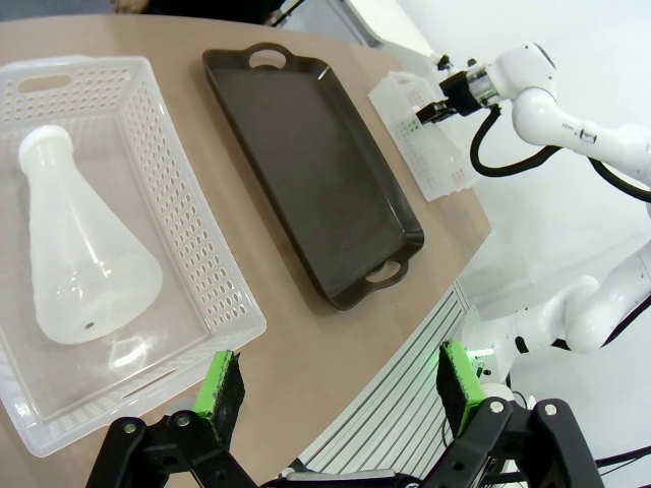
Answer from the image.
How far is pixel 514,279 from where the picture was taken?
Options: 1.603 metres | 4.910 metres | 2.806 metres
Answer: 1.603 metres
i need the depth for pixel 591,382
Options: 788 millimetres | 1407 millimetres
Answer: 1407 millimetres
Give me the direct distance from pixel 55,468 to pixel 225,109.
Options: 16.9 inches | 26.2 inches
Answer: 16.9 inches
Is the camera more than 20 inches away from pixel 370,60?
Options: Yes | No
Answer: Yes
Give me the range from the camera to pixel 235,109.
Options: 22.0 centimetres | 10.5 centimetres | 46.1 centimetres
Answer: 46.1 centimetres
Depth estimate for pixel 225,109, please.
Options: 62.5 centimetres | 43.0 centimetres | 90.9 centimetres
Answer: 43.0 centimetres
